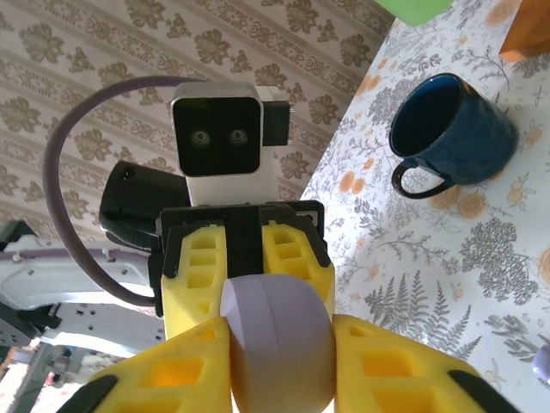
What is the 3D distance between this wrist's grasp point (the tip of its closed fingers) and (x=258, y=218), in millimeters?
96

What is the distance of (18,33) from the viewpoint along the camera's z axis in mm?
595

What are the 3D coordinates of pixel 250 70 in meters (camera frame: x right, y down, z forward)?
(-0.057, -0.283, 0.702)

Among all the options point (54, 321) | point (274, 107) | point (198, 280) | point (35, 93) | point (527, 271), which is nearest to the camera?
point (198, 280)

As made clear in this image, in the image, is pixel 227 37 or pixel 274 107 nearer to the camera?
pixel 274 107

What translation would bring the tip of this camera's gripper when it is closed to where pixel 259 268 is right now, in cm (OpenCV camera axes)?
(-1.1, -0.2, 9.2)

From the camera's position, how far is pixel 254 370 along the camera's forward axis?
2.96 inches

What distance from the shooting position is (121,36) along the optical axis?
63.1 cm

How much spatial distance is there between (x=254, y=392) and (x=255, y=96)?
0.396 feet

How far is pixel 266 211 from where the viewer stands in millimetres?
178

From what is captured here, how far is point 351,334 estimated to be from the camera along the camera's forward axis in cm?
8.0

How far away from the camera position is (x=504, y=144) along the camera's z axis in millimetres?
312

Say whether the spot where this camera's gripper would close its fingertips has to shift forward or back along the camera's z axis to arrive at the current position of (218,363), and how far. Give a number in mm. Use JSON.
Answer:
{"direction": "back", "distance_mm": 26}

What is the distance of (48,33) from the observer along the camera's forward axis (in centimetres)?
60.4

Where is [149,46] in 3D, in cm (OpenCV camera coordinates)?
(-24.9, -30.9, 64.6)

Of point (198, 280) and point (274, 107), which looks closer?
point (198, 280)

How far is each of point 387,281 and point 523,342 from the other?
163 mm

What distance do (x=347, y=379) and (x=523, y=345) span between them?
0.269 metres

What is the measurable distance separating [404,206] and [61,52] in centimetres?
66.1

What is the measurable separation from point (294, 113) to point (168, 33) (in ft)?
0.978

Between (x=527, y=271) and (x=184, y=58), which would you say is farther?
(x=184, y=58)

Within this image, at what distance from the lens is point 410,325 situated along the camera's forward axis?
35.1 cm

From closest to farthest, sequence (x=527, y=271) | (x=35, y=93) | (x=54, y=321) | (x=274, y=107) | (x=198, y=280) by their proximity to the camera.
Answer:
(x=198, y=280) < (x=274, y=107) < (x=527, y=271) < (x=54, y=321) < (x=35, y=93)

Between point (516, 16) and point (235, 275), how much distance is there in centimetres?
40.6

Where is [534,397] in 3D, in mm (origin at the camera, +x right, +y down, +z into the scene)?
(182, 135, 235)

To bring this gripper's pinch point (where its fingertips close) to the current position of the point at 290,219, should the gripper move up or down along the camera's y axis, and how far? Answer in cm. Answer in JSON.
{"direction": "up", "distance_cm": 2.9}

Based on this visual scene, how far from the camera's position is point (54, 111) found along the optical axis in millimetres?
646
